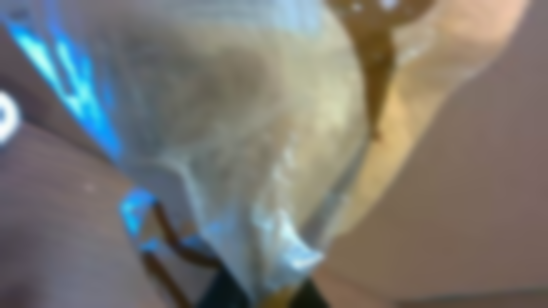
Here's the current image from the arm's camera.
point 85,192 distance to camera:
11.5 inches
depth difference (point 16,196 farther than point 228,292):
7.5 inches
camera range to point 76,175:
11.6 inches
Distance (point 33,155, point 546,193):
22.2 inches
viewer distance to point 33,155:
10.8 inches
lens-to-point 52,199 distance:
10.6 inches
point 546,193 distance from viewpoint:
12.7 inches
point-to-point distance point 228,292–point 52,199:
11.5 inches
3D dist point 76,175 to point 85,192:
0.8 inches
